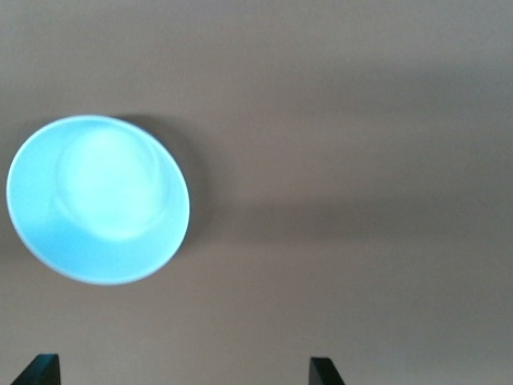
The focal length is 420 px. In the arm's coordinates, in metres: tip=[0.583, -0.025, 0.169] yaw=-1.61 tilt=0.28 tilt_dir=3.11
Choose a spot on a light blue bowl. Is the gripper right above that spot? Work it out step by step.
Light blue bowl: at (96, 190)
Spot straight below the gripper: (200, 202)
Gap right in the picture ≈ -0.077 m
Gap up in the picture ≈ 0.011 m
Picture right, in the arm's axes = (cos(yaw), sin(yaw)) = (cos(-1.61), sin(-1.61)) = (-0.039, -0.999)
Picture up, in the arm's axes = (-sin(yaw), cos(yaw)) = (0.999, -0.039)
Move = gap right × picture right + gap up × picture up = -0.077 × (-0.039, -0.999) + 0.011 × (0.999, -0.039) = (0.014, 0.076) m
Goal = tip + move = (0.583, -0.025) + (0.014, 0.076) = (0.597, 0.051) m
Distance to move = √(0.014² + 0.076²) = 0.077 m
Lined up (within 0.02 m)? 0.077 ≥ 0.02, so no
